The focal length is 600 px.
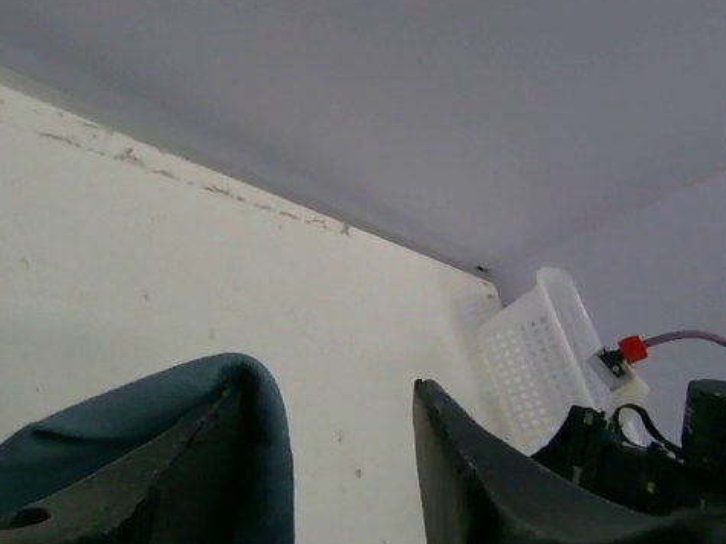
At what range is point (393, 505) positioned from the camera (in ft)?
1.336

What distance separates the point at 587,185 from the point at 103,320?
602 mm

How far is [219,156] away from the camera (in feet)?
1.366

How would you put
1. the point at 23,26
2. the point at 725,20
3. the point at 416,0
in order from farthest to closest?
the point at 725,20
the point at 416,0
the point at 23,26

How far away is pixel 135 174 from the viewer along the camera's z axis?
322 mm

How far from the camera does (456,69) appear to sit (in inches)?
16.00

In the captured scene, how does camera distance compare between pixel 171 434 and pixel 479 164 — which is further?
pixel 479 164

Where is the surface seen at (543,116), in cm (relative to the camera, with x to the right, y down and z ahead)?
(15.4, -13.2, 51.1)

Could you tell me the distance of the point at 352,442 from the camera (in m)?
0.397

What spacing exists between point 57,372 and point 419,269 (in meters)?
0.452

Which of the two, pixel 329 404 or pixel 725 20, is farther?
pixel 725 20

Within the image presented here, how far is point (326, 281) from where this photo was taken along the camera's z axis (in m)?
0.456

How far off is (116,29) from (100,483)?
26.8 centimetres

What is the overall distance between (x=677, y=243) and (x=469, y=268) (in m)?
0.298

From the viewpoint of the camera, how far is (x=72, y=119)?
0.299 metres

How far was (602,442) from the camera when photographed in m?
0.482

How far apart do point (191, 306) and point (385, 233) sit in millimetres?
349

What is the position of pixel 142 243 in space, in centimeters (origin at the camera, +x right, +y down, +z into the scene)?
(-11.3, -1.4, 30.5)

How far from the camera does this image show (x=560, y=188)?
695mm

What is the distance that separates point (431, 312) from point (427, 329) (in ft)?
0.124

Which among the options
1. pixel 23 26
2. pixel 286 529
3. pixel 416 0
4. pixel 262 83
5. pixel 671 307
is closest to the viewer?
pixel 286 529

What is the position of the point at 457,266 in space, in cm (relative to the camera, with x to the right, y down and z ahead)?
(13.3, -0.7, 83.7)

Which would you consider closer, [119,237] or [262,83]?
[119,237]
